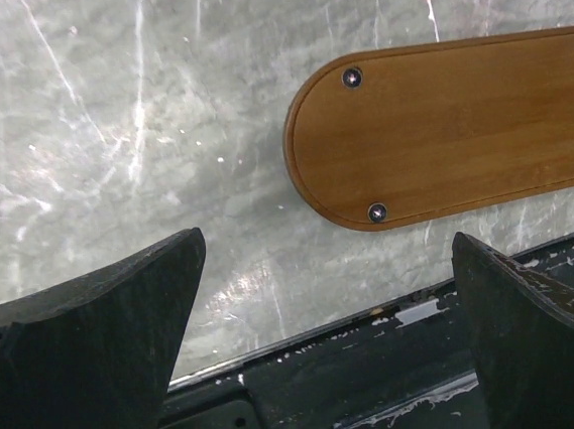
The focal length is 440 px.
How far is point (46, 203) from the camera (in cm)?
23.0
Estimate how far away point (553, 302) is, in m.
0.09
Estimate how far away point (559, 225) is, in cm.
31.5
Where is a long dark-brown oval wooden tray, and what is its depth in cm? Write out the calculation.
Pixel: (479, 122)
Endpoints: (491, 36), (512, 199)
Apparent span = sqrt((512 - 491)**2 + (199 - 36)**2) = 164 px
True span ~ 9.9 cm
Distance = focal length * true span / apparent span = 440 * 9.9 / 164 = 26.6 cm
